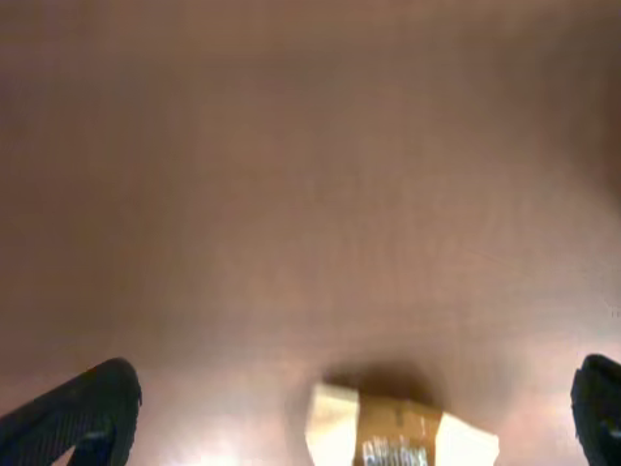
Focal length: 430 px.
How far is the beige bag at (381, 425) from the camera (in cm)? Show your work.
Actual span ≈ 13.2 cm
Endpoints: (307, 425), (467, 425)
Span in the image = 467 − 307 = 160 px
Distance from the camera = focal length × actual span ÷ span in the image = 430 × 13.2 ÷ 160 = 35.5 cm
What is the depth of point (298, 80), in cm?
35.9
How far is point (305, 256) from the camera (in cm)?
36.9
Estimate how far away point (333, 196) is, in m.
0.365
